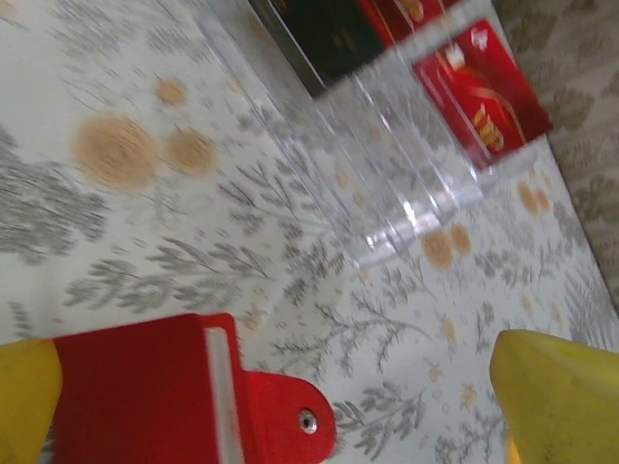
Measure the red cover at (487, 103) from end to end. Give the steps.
True size ≈ 8.1 cm
Endpoints: (449, 43), (516, 148)
Size in the image = sqrt((516 - 449)^2 + (148 - 43)^2) = 125 px
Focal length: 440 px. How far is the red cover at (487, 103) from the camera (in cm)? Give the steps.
Depth = focal length * true size / size in the image = 440 * 8.1 / 125 = 28.5 cm
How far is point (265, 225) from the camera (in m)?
0.26
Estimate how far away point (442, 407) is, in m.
0.29
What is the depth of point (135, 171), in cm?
22.0
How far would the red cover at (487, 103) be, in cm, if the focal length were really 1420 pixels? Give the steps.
Depth = focal length * true size / size in the image = 1420 * 8.1 / 125 = 92.0 cm
